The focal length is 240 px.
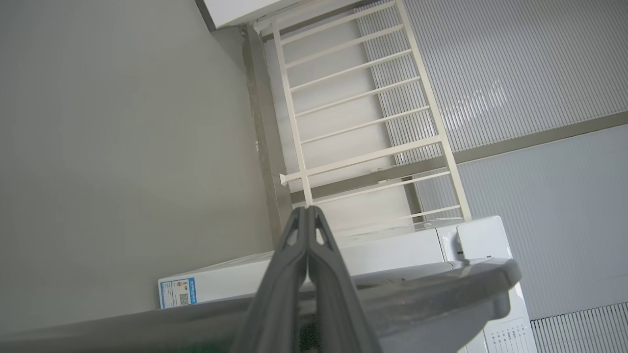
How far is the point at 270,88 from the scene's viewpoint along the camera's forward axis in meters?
1.346

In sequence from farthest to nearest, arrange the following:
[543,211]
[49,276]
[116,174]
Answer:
[543,211]
[116,174]
[49,276]

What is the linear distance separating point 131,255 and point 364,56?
1.247 m

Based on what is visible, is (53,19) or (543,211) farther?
(543,211)

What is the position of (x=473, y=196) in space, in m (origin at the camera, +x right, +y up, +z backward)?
(0.701, -0.112, -1.032)

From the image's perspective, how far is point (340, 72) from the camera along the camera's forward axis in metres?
1.227

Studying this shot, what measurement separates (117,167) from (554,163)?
1.552 m

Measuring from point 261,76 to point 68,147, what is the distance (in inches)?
39.26

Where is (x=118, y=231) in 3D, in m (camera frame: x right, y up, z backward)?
(-0.436, -0.136, -0.522)

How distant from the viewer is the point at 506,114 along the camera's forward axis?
1.040 meters

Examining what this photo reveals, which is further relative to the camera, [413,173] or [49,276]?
[413,173]

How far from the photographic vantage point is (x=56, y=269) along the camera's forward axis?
0.401 meters

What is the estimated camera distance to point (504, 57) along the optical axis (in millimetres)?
1071

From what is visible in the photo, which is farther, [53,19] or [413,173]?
[413,173]

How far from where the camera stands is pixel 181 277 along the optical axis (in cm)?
56.2

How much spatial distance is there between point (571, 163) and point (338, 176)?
99.6 cm

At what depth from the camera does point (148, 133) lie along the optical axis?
2.148ft

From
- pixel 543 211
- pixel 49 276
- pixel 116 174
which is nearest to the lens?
pixel 49 276

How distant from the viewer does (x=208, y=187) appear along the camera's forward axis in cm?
83.5

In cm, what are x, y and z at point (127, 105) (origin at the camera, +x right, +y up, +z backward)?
(-48.8, 17.5, -61.3)

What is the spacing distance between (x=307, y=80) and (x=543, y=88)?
3.598 ft

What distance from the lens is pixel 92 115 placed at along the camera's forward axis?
52.3cm

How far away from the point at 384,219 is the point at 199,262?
2.520ft
